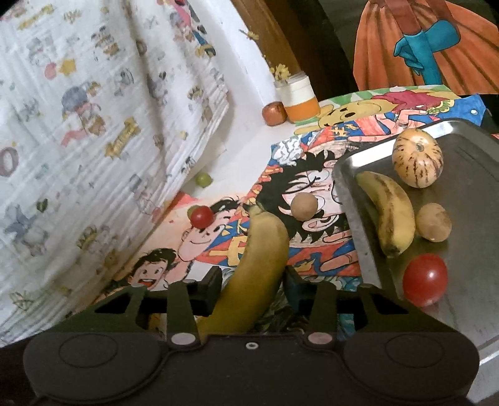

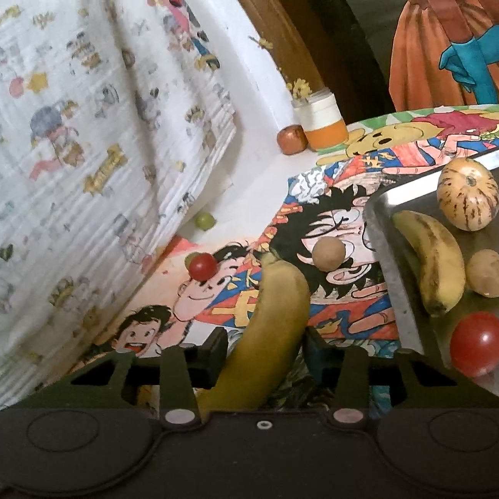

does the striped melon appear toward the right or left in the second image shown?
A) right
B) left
A
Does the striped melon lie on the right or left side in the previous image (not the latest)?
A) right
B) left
A
